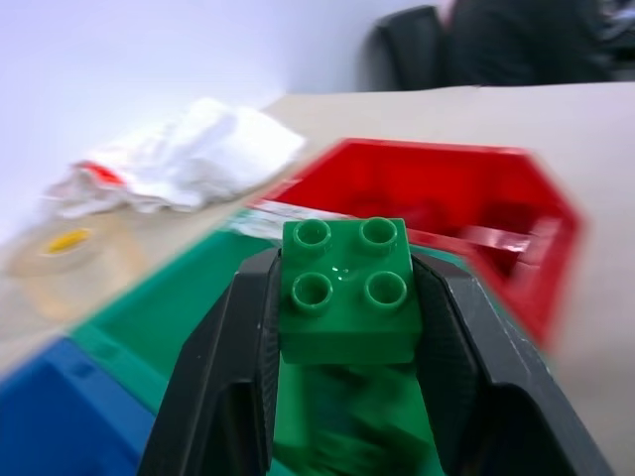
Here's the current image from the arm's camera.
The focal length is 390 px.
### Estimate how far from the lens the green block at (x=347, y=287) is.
roughly 89 mm

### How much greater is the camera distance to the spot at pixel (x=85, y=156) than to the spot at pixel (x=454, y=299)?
roughly 470 mm

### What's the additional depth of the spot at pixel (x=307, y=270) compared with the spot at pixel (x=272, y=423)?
roughly 24 mm

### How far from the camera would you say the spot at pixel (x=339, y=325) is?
roughly 84 mm

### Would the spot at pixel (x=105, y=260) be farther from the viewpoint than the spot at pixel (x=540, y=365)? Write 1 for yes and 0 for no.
1

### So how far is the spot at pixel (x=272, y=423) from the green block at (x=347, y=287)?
roughly 33 mm

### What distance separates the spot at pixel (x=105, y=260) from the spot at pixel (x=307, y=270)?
roughly 306 mm

